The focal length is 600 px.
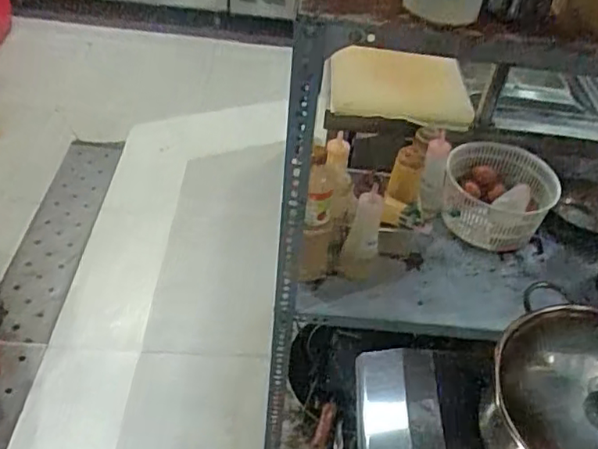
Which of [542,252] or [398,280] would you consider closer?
[398,280]

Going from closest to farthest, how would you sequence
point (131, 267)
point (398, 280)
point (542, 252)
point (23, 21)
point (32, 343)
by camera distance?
point (398, 280)
point (542, 252)
point (32, 343)
point (131, 267)
point (23, 21)

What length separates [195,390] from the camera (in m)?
1.623

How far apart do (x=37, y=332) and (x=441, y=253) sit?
4.032 feet

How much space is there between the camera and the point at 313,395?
4.465ft

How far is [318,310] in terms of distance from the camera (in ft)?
3.614

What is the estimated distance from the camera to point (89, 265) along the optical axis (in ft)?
6.197

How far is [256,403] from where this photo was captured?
1.561m

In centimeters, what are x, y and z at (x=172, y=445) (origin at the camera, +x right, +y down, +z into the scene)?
(-31.5, 55.3, 153.1)

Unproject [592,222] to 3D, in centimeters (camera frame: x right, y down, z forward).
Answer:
(59.7, -0.4, 118.3)

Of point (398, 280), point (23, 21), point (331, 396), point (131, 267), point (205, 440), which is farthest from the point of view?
point (23, 21)

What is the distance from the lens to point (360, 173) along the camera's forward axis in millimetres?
1165

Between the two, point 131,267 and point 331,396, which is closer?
point 331,396

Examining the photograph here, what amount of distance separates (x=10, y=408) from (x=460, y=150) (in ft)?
4.015

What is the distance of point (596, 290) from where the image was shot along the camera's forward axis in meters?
1.122

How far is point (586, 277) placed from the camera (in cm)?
113.7

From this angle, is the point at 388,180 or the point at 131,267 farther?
the point at 131,267

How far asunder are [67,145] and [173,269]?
751mm

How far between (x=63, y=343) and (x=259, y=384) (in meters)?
0.580

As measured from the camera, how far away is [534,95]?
139.5 cm

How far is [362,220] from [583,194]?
57.4 centimetres

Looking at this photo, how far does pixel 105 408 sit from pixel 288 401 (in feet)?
1.809

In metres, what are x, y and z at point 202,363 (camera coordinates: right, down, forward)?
(-0.258, 0.375, 1.647)
